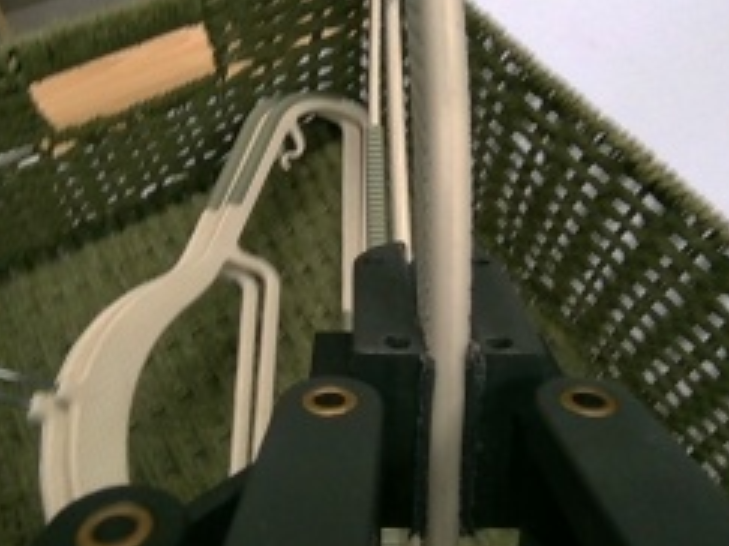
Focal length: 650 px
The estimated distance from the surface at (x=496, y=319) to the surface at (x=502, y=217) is 24 cm.
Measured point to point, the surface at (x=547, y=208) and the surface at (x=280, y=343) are 14 cm apart.
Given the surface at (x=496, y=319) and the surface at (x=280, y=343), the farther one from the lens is the surface at (x=280, y=343).
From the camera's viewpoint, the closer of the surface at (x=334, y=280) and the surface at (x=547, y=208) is the surface at (x=547, y=208).
